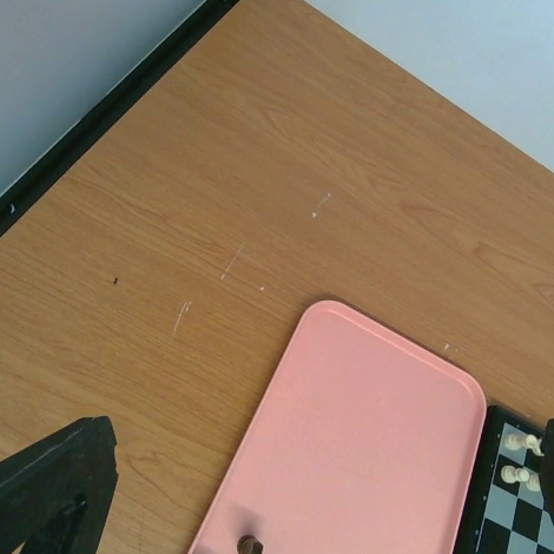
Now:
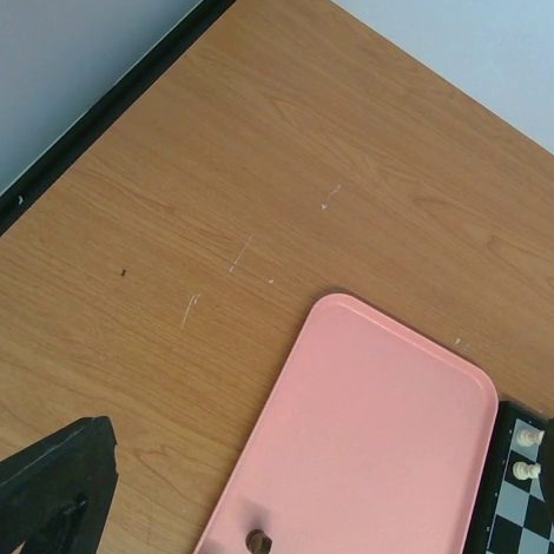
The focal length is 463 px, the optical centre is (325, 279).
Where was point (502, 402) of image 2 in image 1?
[490, 407]
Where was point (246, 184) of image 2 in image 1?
[238, 193]
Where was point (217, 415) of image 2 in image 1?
[208, 421]
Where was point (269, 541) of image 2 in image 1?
[260, 546]
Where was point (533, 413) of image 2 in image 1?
[521, 417]
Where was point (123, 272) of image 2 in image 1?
[115, 280]
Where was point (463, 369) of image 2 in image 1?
[452, 374]
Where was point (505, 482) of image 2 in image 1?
[493, 486]
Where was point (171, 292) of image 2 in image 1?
[163, 300]
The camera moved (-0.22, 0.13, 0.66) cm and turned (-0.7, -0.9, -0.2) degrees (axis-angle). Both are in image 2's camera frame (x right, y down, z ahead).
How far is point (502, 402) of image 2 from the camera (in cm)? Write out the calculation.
Same point in image 1: (490, 407)
Lens distortion: small
Without the rotation = (490, 407) rotated by (0.7, 0.9, 0.2) degrees = (497, 402)
Parallax in x = 497 − 502 = -5 px, too small to triangulate
Depth by eye ≈ 48.7 cm
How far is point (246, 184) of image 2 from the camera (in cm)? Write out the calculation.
Same point in image 1: (238, 193)
Lens distortion: small
Without the rotation = (238, 193) rotated by (0.7, 0.9, 0.2) degrees = (246, 187)
Parallax in y = 187 − 184 = 3 px, too small to triangulate
Depth by eye ≈ 48.1 cm
